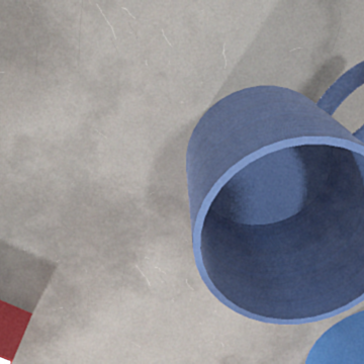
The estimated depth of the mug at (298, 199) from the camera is 260mm.
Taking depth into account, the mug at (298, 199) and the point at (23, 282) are 183mm apart.
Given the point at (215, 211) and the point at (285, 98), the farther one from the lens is the point at (215, 211).
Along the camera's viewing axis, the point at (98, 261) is 279mm out.
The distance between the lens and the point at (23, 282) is 284mm.
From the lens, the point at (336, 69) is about 232mm away.
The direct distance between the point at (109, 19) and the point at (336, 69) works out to 122mm.
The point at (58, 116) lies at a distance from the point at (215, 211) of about 106mm.
